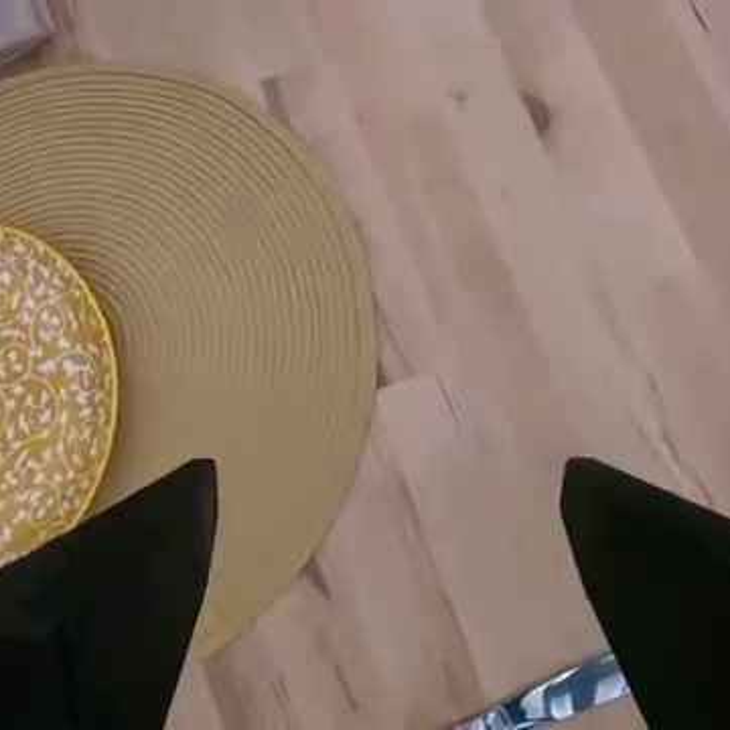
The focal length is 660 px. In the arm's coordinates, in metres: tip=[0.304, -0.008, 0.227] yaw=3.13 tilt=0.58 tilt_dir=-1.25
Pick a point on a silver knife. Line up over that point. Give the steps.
Silver knife: at (591, 686)
Going straight down, the gripper lands at: (443, 489)
Offset right in the picture ≈ 0.067 m
Offset up in the picture ≈ -0.091 m
Picture right, in the arm's axes = (cos(yaw), sin(yaw)) = (cos(3.13), sin(3.13)) = (-1.000, 0.012)
Picture up, in the arm's axes = (-sin(yaw), cos(yaw)) = (-0.012, -1.000)
Move = offset right × picture right + offset up × picture up = 0.067 × (-1.000, 0.012) + (-0.091) × (-0.012, -1.000) = (-0.066, 0.092) m
New position = tip + move = (0.304, -0.008) + (-0.066, 0.092) = (0.238, 0.084) m
Length of the move = √((-0.066)² + 0.092²) = 0.113 m
Lined up before the move (within 0.02 m)? 0.113 ≥ 0.02, so no
